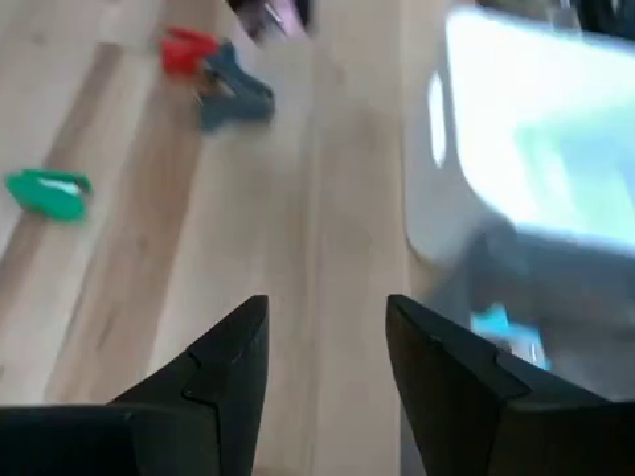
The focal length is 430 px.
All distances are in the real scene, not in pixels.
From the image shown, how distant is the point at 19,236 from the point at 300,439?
0.603 ft

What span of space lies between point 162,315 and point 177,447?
0.189 metres

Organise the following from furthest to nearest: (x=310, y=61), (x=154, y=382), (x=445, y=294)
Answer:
(x=310, y=61) > (x=445, y=294) > (x=154, y=382)

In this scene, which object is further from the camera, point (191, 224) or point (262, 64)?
point (262, 64)

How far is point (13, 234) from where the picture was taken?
0.219 metres

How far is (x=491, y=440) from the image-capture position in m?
0.062

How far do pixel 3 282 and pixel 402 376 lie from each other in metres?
0.214

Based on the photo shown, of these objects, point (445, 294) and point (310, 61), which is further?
point (310, 61)

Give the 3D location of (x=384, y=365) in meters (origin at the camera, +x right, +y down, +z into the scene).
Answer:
(0.036, 0.070, 0.237)

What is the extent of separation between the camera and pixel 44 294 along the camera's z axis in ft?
0.693

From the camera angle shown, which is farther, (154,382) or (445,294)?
(445,294)

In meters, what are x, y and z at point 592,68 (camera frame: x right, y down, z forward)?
(0.176, -0.109, 0.282)

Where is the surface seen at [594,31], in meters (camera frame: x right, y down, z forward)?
(0.251, -0.188, 0.401)

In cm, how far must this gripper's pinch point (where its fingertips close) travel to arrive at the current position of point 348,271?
14.7

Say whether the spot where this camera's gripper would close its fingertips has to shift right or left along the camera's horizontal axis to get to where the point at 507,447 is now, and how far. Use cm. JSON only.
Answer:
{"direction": "right", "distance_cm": 2.1}

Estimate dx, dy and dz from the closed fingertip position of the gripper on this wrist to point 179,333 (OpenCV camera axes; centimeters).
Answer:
(-7.6, 3.1, 10.9)

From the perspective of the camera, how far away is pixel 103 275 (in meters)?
0.222

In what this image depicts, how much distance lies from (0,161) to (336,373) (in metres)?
0.226

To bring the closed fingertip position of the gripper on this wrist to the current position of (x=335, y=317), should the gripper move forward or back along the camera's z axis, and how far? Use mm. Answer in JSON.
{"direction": "forward", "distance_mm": 133}

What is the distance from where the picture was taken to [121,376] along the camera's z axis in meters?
0.204

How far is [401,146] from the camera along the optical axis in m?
0.307

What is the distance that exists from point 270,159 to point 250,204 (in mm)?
37

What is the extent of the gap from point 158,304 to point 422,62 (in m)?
0.278

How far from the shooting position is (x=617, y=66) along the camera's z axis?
28.1 cm

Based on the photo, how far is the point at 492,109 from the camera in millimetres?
316

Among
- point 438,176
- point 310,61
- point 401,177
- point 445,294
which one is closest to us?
point 438,176

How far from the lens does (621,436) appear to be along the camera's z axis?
4.1 cm
